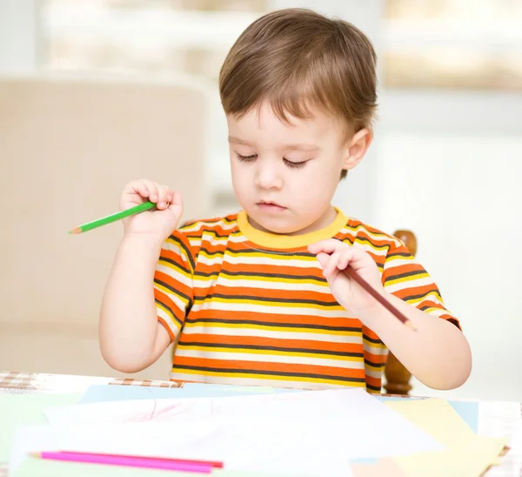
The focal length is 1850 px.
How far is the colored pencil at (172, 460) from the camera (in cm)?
131.0
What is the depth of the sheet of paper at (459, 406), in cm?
141.5
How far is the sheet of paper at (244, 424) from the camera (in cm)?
137.5
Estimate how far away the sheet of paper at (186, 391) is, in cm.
143.1
